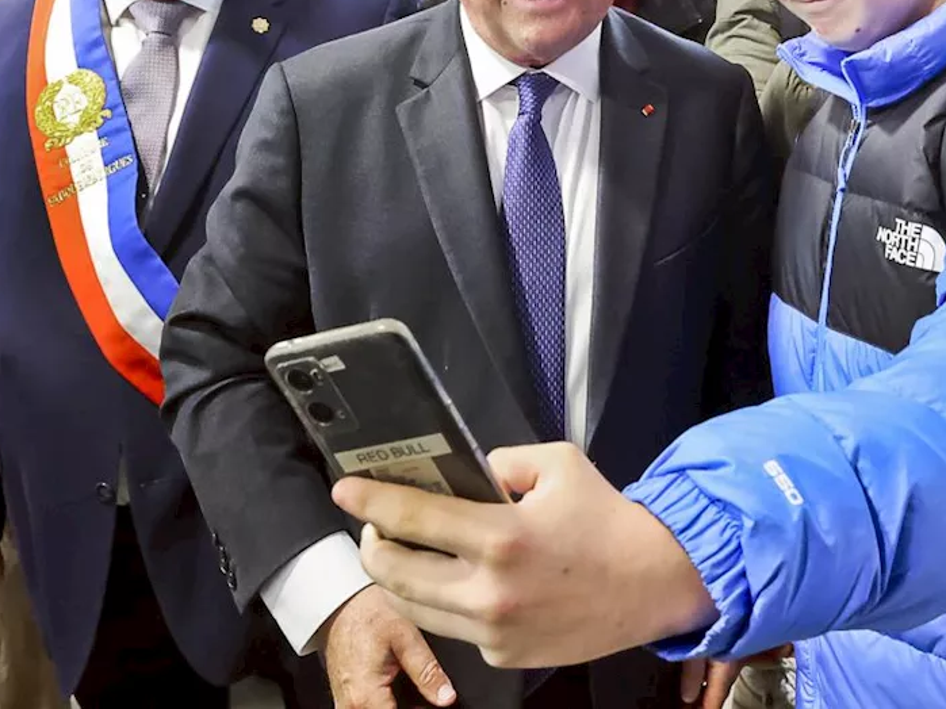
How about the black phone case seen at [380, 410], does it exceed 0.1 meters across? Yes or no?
No

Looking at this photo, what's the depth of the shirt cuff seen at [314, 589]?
About 1.45 meters

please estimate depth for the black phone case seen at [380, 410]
About 0.90 meters

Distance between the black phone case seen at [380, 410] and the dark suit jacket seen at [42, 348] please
About 1.00 meters

